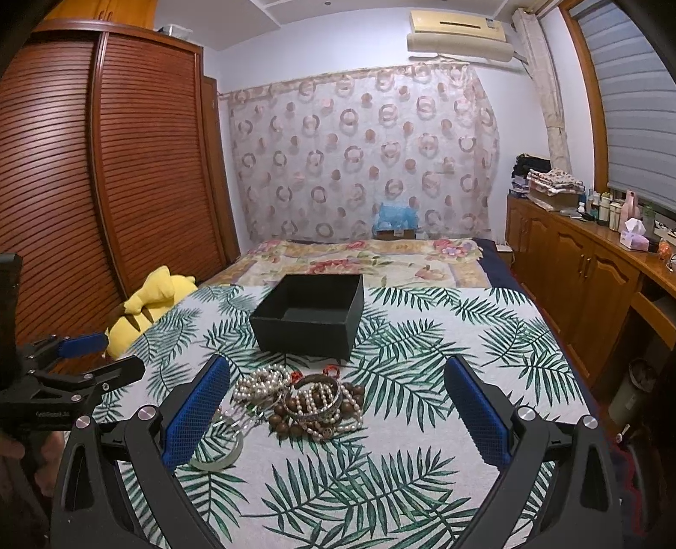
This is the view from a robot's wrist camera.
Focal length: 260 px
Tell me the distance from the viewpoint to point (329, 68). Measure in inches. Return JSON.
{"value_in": 68.7}
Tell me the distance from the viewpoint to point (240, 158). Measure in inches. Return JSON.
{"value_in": 86.1}
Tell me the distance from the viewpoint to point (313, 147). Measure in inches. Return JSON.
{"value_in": 80.6}
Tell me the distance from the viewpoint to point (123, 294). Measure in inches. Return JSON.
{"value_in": 32.2}
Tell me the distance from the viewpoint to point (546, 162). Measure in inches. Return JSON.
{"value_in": 55.7}
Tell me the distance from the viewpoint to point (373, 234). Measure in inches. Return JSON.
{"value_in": 85.4}
